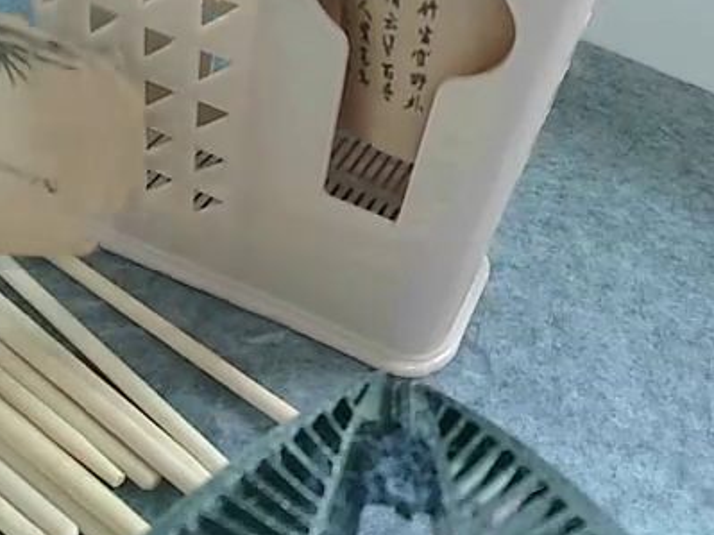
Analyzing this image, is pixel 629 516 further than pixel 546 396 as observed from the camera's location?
No

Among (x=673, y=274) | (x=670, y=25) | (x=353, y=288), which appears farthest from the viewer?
(x=670, y=25)

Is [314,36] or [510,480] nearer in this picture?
[510,480]

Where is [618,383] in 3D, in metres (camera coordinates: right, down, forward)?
(0.088, 0.039, 0.266)

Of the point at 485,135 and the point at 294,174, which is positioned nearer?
the point at 485,135

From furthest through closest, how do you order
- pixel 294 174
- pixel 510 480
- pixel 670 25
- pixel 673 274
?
pixel 670 25 → pixel 673 274 → pixel 294 174 → pixel 510 480

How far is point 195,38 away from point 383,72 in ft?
0.15

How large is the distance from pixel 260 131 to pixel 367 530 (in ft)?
0.35

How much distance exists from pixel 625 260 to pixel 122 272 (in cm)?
18.5

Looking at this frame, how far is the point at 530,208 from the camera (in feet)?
1.06

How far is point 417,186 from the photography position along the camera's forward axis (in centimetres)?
20.3

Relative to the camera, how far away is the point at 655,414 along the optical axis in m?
0.26

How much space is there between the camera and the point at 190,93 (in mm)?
208

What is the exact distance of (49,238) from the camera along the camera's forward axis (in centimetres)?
20.2

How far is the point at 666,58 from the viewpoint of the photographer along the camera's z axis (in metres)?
0.42

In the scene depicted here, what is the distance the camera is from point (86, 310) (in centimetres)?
25.0

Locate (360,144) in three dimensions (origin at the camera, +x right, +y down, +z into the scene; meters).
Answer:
(0.001, -0.032, 0.211)

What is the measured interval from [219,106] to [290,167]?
23 millimetres

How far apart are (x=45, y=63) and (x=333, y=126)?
6.5 centimetres

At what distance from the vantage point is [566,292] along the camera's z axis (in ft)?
0.96

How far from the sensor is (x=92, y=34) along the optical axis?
20.6 centimetres

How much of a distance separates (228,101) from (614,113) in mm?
244

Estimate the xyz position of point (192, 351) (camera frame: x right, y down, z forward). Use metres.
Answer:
(-0.047, 0.024, 0.240)
